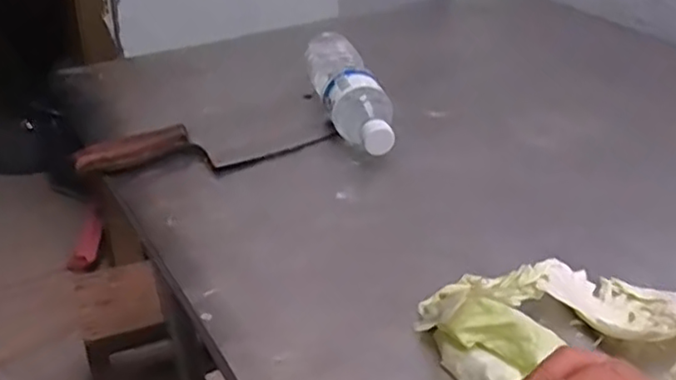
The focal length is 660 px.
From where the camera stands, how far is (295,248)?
57.8 cm

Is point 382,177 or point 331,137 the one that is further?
point 331,137

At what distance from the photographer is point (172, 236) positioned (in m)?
0.59

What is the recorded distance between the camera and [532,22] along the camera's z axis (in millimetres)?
1031

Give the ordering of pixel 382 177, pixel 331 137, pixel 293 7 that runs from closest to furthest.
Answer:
pixel 382 177
pixel 331 137
pixel 293 7

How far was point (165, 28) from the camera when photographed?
5.567 ft

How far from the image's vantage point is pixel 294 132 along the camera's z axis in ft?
2.46

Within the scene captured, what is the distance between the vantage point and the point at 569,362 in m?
0.34

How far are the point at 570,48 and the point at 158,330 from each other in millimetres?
863

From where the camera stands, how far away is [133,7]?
1573 mm

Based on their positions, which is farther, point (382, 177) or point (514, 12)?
point (514, 12)

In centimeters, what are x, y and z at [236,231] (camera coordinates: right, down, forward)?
(-9.1, 3.7, 59.5)

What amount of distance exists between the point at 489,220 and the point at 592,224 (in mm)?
96

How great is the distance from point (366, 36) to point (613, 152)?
1.283 feet

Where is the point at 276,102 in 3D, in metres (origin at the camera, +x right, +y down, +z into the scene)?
(-0.074, -0.106, 0.805)

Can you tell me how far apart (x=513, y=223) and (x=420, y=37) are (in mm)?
475

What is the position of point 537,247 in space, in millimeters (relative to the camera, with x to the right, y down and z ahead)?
(177, 51, 589)

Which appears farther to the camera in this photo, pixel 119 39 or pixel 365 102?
pixel 119 39

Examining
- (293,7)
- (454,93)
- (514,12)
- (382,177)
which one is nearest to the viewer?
(382,177)

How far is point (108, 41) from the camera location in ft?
5.04

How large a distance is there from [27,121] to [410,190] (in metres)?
1.97

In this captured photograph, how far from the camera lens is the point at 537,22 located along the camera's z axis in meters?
1.03

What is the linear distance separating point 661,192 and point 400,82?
33.3 centimetres
